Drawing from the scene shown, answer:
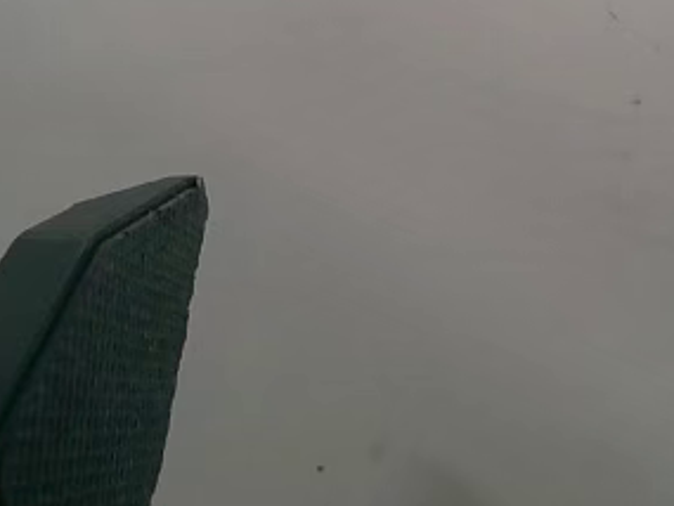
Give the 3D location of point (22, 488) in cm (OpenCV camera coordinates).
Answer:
(-2.0, 1.5, 6.5)

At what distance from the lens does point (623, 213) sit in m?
0.167

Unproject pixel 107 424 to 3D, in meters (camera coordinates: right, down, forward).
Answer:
(-0.018, 0.013, 0.078)

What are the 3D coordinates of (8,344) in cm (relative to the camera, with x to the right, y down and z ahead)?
(-2.2, 0.6, 6.8)

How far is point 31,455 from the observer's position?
0.066 m

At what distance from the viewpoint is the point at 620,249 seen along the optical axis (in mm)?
161

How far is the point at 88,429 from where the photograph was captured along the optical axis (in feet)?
0.243

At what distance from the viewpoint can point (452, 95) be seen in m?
0.180

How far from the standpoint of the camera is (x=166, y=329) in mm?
94

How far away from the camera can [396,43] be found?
18.7cm

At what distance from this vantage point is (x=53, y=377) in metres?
0.068

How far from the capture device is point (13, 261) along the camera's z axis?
77 mm
